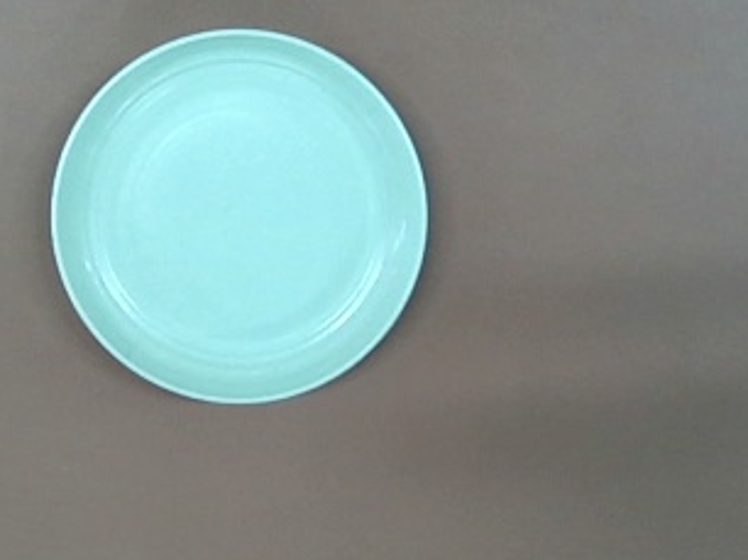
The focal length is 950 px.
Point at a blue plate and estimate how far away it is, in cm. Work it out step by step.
Pixel: (243, 211)
Endpoints: (108, 84), (372, 349)
Size in pixels = sqrt((372 - 108)^2 + (349 - 84)^2) = 374 px
Physical size ≈ 19.8 cm
Distance from the camera = focal length * physical size / size in pixels = 950 * 19.8 / 374 = 50.3 cm
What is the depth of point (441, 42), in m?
0.51
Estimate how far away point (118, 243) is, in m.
0.52
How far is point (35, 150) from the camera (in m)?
0.52
